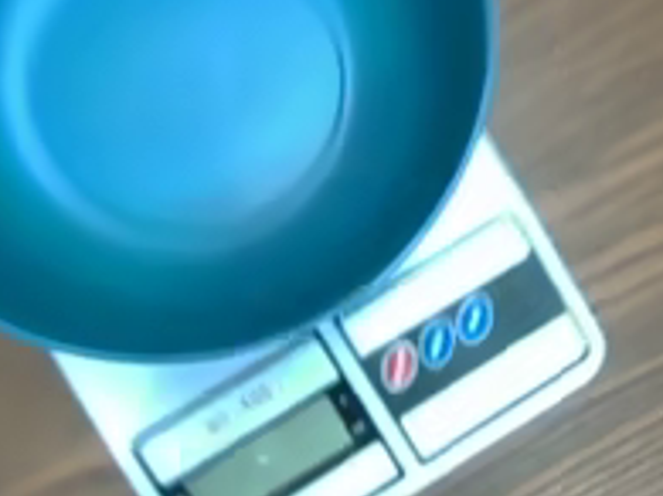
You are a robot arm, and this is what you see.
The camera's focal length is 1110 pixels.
- distance from camera to the surface at (562, 11): 385 mm
- the surface at (508, 470) depth estimate: 371 mm
- the surface at (430, 297) camera distance: 355 mm
- point-to-point distance the surface at (355, 144)–the surface at (345, 368): 72 mm
- the surface at (562, 11) → the surface at (164, 117) length: 145 mm
